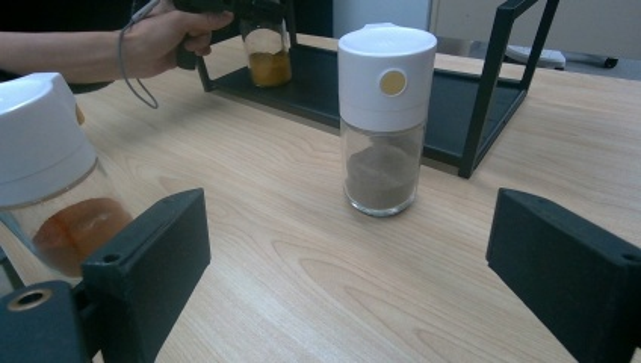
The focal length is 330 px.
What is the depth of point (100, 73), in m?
0.397
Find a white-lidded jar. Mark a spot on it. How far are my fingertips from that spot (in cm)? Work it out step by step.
Where the fingertips would meet: at (346, 200), depth: about 11.2 cm
White-lidded jar: at (386, 50), depth: about 19.1 cm
Ahead = object depth - fingertip depth = 19.1 - 11.2 = 7.9 cm
Right of the fingertips: about 3.0 cm
Down from the fingertips: about -8.3 cm
Total distance = sqrt(ahead^2 + right^2 + down^2) = sqrt(7.9^2 + 3.0^2 + (-8.3)^2) = 11.8 cm
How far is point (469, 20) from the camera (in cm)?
153.6
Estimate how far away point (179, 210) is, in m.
0.082
